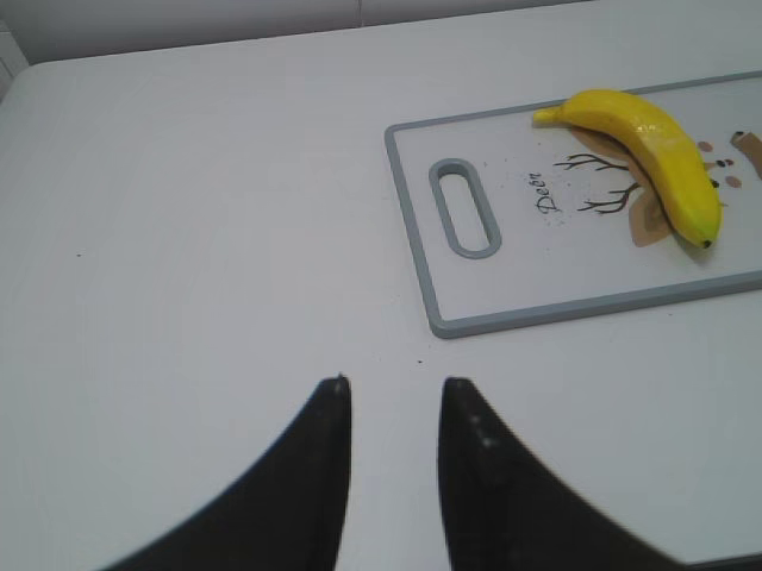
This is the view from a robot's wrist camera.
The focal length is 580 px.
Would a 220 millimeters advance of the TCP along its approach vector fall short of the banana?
Yes

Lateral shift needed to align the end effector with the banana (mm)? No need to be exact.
205 millimeters right or so.

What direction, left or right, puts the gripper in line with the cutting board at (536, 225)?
Right for the cutting board.

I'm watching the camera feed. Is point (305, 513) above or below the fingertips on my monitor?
In the frame, point (305, 513) is below the fingertips.

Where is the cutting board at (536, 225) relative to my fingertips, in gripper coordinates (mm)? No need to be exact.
The gripper should go 112 millimeters right, 53 millimeters down and 328 millimeters forward.

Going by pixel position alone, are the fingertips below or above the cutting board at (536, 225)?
In the photo, the fingertips are below the cutting board at (536, 225).

